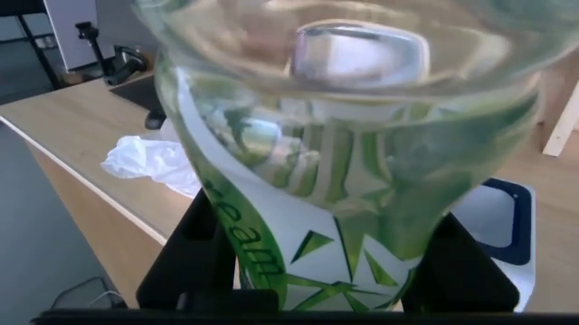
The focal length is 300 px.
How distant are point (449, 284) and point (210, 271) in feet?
0.183

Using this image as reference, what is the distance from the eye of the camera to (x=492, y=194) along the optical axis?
262 millimetres

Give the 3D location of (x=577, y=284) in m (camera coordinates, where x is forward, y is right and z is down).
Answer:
(0.256, 0.252, 0.105)

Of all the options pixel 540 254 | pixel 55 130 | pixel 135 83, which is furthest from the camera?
pixel 135 83

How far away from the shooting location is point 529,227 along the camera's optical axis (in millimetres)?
230

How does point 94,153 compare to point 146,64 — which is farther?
point 146,64

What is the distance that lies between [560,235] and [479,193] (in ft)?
0.405

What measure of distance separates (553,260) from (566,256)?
0.016m

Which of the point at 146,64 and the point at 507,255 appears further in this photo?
the point at 146,64

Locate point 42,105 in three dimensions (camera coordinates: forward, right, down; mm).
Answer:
(727, -607, -147)

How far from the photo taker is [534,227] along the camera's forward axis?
0.230 meters

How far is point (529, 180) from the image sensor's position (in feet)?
1.240

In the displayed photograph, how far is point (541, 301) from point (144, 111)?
2.304 feet

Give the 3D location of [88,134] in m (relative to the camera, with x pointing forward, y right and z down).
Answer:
(0.566, -0.384, -0.056)

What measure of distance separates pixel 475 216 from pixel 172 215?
31.7 centimetres

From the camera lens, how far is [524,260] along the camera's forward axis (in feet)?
0.689

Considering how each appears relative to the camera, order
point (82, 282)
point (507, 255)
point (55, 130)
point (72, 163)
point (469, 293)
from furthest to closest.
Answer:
point (82, 282), point (55, 130), point (72, 163), point (507, 255), point (469, 293)

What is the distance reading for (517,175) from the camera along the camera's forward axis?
0.386 meters

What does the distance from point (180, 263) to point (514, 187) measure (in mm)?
298

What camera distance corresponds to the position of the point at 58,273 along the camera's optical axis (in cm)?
143.1

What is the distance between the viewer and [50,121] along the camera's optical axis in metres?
0.633

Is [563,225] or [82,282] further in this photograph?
[82,282]

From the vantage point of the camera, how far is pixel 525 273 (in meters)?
0.203
